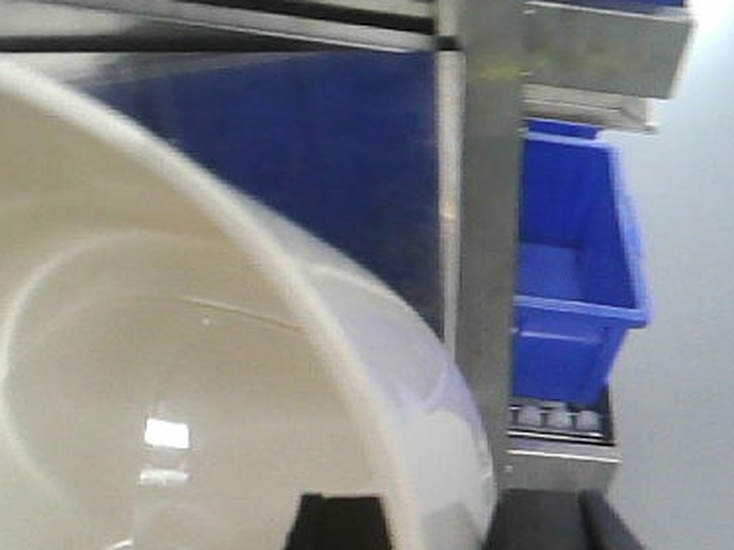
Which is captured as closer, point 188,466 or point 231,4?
point 188,466

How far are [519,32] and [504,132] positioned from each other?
0.080 m

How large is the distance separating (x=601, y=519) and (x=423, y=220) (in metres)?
0.439

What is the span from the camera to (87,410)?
0.535 ft

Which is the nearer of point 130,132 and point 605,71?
point 130,132

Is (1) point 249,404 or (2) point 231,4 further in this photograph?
(2) point 231,4

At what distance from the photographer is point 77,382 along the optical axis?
6.40 inches

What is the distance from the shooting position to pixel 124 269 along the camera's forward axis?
156 mm

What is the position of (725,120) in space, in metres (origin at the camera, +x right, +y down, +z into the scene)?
(0.771, -0.334, 2.060)

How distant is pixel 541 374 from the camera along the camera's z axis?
44.75 inches

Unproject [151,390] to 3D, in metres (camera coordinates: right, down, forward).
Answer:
(-0.035, 0.019, 0.163)

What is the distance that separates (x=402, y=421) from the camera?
0.301 feet

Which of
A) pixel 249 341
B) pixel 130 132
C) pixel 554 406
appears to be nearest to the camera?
pixel 130 132

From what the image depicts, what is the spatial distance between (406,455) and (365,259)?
1.413ft

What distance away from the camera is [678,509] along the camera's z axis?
1.311 m

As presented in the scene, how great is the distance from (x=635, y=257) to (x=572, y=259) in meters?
0.215

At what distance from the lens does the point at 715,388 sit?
1.479 m

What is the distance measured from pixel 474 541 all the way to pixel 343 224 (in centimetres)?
44.5

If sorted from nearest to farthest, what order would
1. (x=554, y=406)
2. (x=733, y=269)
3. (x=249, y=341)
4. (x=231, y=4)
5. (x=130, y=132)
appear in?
(x=130, y=132)
(x=249, y=341)
(x=231, y=4)
(x=554, y=406)
(x=733, y=269)

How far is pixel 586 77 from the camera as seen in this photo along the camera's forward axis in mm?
733

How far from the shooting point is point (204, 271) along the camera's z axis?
0.155m

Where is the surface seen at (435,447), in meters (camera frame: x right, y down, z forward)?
(0.007, 0.018, 0.100)

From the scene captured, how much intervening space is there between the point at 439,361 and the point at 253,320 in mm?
38
